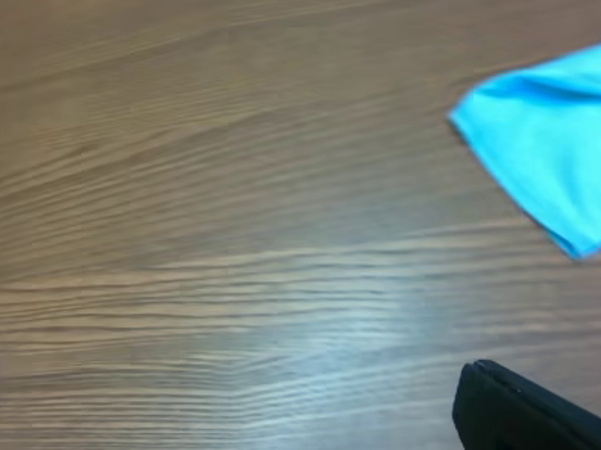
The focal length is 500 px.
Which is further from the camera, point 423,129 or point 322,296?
point 423,129

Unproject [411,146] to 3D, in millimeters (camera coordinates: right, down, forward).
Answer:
(78, -57, 372)

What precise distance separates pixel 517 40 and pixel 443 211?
0.153 metres

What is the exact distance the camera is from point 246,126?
398mm

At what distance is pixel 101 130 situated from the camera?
1.367 ft

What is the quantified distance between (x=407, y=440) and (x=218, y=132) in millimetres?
255

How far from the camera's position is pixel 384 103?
0.390 meters

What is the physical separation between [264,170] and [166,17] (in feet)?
0.671

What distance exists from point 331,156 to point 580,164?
15.8 centimetres

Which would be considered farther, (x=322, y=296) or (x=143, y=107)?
(x=143, y=107)

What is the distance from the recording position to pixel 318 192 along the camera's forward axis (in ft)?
1.208

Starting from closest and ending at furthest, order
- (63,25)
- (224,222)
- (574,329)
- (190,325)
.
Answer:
(574,329) < (190,325) < (224,222) < (63,25)

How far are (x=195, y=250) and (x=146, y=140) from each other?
0.114 meters

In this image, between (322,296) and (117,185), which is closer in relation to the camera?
(322,296)

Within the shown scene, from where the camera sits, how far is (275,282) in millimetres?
346

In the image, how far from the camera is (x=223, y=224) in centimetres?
36.8

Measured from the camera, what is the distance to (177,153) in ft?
1.302

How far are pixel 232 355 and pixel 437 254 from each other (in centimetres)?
14.9

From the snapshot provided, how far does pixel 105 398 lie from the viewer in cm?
32.8

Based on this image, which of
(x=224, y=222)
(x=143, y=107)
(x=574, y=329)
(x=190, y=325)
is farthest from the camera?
(x=143, y=107)

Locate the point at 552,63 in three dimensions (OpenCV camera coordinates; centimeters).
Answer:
(16.4, -10.7, 34.9)

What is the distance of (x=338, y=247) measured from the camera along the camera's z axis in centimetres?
35.1

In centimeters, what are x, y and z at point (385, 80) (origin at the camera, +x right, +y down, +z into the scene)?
(6.5, -11.3, 39.8)
